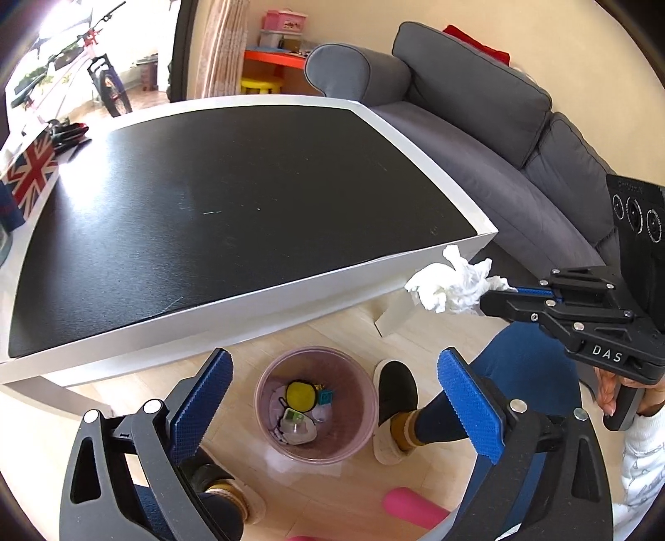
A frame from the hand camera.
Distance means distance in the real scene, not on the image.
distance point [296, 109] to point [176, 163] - 12 in
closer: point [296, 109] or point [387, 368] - Point [296, 109]
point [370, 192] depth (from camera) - 13 in
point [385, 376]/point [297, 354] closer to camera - Point [297, 354]
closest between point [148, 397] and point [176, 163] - Point [176, 163]
